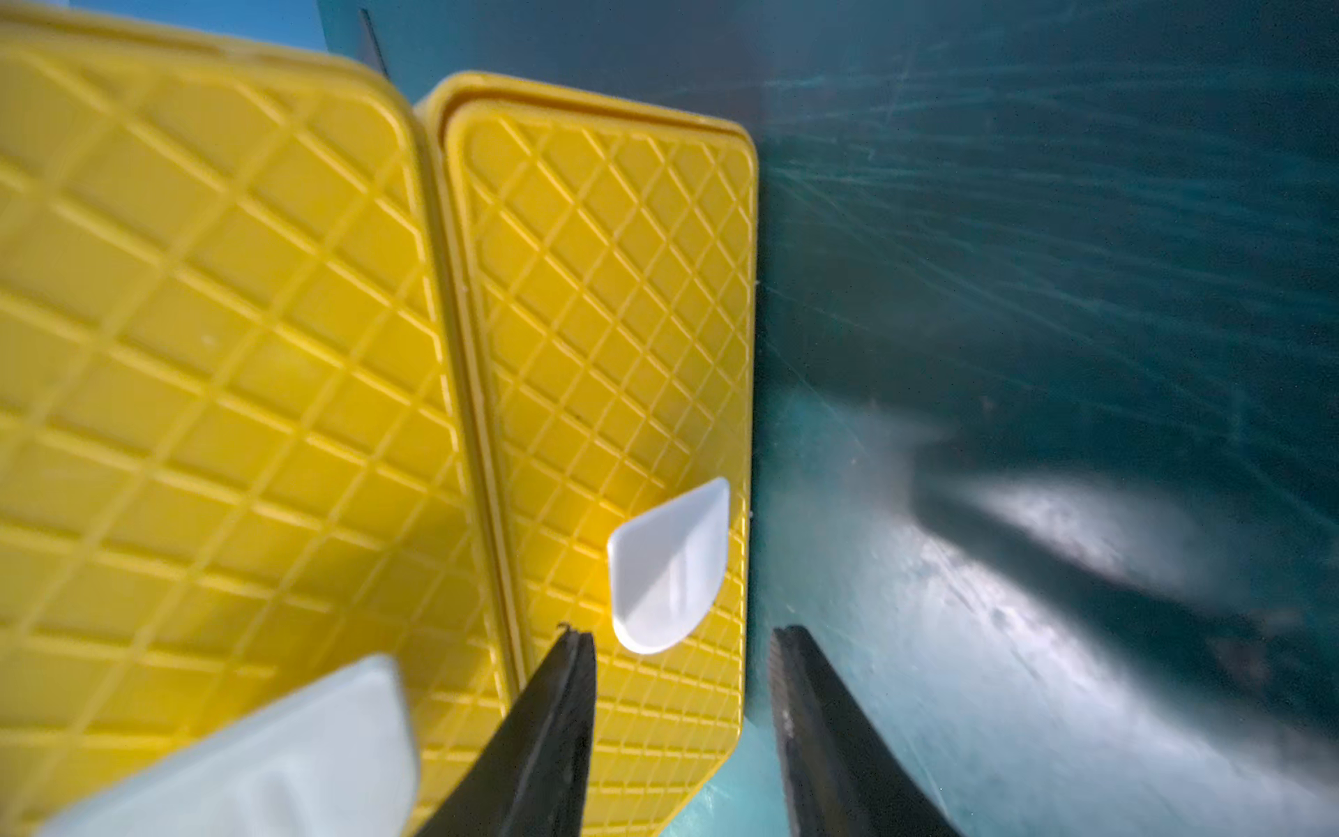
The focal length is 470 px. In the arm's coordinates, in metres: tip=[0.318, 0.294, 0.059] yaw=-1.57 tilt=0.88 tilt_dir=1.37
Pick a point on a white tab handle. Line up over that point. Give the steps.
White tab handle: pixel (670, 566)
Going straight down, the gripper lands at: (827, 569)
Offset right in the picture ≈ -0.013 m
Offset up in the picture ≈ 0.013 m
Picture right, in the arm's axes = (cos(yaw), sin(yaw)) = (cos(-1.57), sin(-1.57)) = (0.001, -1.000)
Picture up, in the arm's axes = (-sin(yaw), cos(yaw)) = (1.000, 0.001)
Move = offset right × picture right + offset up × picture up = -0.013 × (0.001, -1.000) + 0.013 × (1.000, 0.001) = (0.013, 0.013) m
Target = tip + move = (0.318, 0.294) + (0.013, 0.013) = (0.331, 0.307) m
Distance to move = √(0.013² + 0.013²) = 0.018 m
Lined up before the move (within 0.02 m)? 0.018 < 0.02, so yes
